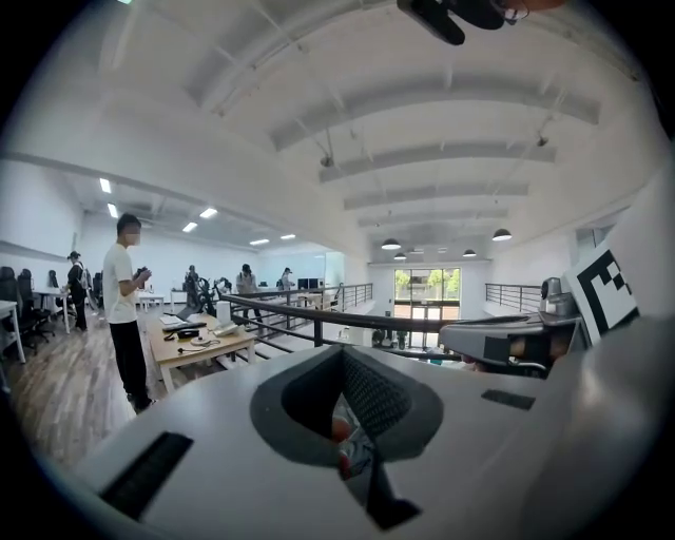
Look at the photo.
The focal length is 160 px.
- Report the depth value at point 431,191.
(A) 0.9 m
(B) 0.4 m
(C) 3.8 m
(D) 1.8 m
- C
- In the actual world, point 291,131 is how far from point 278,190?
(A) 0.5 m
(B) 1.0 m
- B
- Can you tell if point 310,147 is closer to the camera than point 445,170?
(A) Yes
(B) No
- A
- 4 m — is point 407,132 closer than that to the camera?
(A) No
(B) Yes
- B
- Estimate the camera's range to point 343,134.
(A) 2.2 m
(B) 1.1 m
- A
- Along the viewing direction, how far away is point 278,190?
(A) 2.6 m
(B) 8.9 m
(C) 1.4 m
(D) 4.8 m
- A
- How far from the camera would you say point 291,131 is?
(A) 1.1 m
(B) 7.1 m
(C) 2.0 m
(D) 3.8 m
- C
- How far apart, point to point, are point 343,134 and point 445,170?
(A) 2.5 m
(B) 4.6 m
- A
